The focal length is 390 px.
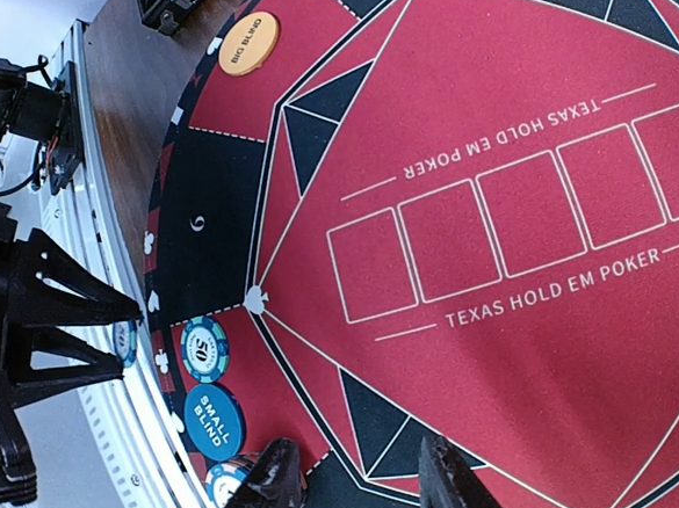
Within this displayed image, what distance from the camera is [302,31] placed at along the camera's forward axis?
0.21m

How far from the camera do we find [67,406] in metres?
0.31

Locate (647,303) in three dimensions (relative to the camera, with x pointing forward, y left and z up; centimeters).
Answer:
(12.1, -11.9, -2.0)

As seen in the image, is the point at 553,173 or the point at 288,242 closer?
the point at 553,173

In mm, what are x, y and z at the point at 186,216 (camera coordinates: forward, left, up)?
(241, 99, 24)

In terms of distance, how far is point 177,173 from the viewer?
250 millimetres

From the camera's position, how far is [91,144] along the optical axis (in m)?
0.34

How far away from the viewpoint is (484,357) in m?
0.15

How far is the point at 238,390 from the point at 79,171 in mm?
293

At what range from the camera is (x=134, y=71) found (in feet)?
1.02

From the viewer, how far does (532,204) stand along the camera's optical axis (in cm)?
14.7

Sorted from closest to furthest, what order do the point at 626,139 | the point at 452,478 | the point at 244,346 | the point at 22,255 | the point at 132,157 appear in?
1. the point at 452,478
2. the point at 626,139
3. the point at 22,255
4. the point at 244,346
5. the point at 132,157

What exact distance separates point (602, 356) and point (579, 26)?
14.8cm

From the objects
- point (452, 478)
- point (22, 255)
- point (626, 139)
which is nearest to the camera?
point (452, 478)

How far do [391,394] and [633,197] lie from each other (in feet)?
0.44

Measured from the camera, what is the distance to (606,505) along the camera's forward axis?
116mm

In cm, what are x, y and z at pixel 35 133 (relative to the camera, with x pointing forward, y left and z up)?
(34.2, 34.6, 13.3)

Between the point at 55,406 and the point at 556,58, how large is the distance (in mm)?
511

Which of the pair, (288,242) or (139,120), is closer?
(288,242)

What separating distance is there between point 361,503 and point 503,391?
90 mm

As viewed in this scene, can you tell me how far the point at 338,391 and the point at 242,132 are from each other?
0.16 metres

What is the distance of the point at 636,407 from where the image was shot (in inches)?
4.63

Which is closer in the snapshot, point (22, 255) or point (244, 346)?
point (22, 255)
